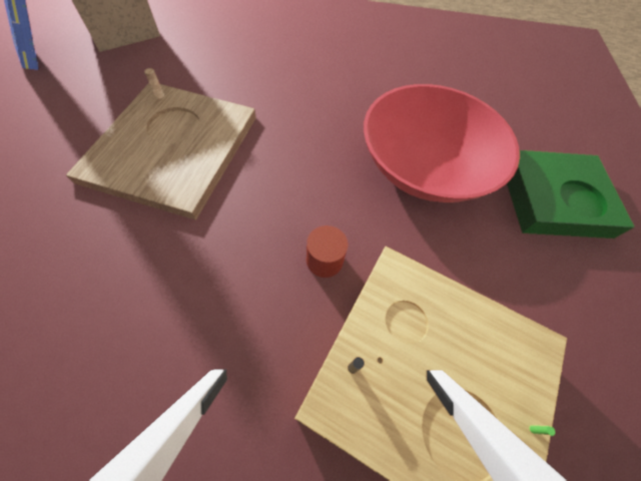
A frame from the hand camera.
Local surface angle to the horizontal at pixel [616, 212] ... 0 degrees
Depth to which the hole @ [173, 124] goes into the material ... 0.5 cm
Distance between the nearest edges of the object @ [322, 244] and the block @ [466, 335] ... 2.5 cm
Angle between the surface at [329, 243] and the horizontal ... 0 degrees
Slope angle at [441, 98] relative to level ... 65 degrees
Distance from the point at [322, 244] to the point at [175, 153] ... 17.7 cm
